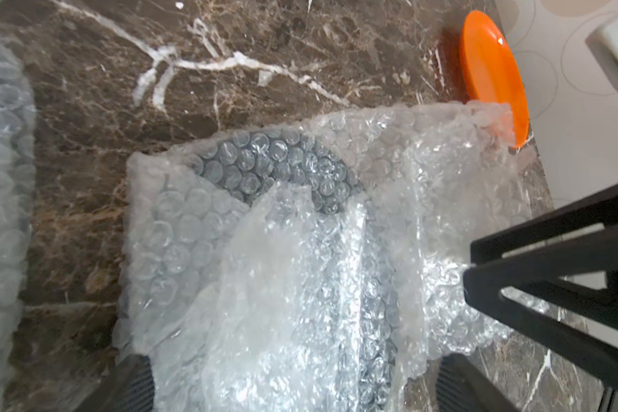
| EE-frame delta to the round dark grey plate seen at x=271, y=166 | left: 9 millimeters; up: 18 millimeters; forward: 80 millimeters |
